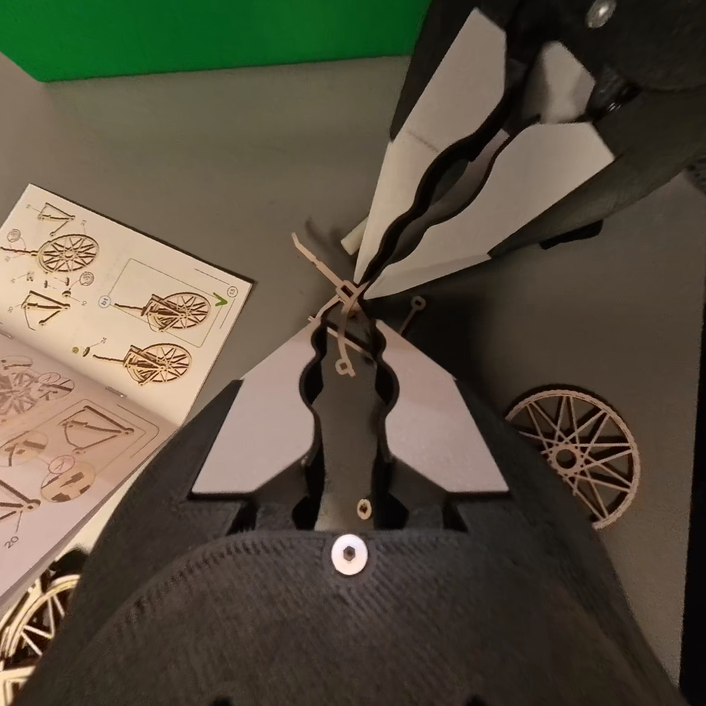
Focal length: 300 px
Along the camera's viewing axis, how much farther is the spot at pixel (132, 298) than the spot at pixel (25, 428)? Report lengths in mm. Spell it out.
Thirty-three millimetres.
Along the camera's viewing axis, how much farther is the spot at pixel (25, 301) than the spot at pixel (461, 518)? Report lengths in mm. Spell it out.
One hundred sixteen millimetres.
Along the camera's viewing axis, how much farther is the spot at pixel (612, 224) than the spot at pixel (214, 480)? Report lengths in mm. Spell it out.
Ninety-three millimetres.
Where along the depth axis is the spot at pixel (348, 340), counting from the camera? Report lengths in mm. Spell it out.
One hundred fifty-nine millimetres.
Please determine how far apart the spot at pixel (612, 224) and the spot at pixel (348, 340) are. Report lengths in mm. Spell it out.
One hundred fifty-five millimetres.
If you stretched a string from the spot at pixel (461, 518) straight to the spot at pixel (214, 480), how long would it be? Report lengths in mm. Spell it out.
Fifty-three millimetres.
